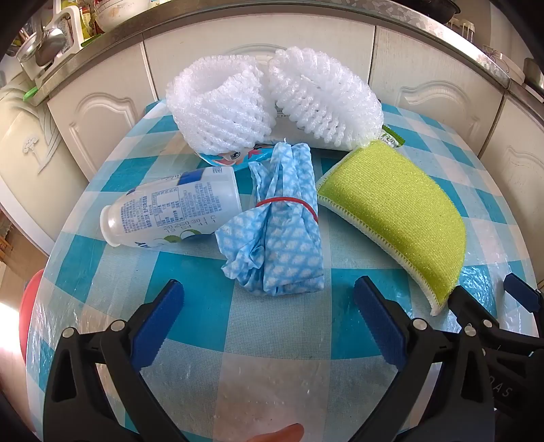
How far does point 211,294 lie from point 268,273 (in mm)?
42

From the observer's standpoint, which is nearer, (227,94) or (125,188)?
(227,94)

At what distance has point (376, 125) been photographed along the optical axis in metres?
0.13

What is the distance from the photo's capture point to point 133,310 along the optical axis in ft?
0.34

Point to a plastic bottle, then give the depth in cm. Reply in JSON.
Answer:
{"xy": [169, 207], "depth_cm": 10.4}

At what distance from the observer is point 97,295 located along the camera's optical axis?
106mm

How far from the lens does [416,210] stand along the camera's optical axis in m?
0.12

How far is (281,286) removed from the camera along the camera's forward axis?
9.8cm

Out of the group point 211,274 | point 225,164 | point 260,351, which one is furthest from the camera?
point 225,164

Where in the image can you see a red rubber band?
(280,198)

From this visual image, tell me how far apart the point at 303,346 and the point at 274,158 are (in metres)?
0.10

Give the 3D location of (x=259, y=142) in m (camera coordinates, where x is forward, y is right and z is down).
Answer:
(0.162, -0.008, -0.065)

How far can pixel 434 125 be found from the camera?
27.1 cm

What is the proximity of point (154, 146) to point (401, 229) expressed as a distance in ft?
0.86

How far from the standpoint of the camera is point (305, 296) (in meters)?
0.11

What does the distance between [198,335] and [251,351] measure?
3.0 centimetres

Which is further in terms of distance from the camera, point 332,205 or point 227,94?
point 332,205

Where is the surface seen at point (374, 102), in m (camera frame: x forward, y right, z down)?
(0.120, 0.078, -0.087)

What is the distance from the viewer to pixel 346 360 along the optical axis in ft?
0.29
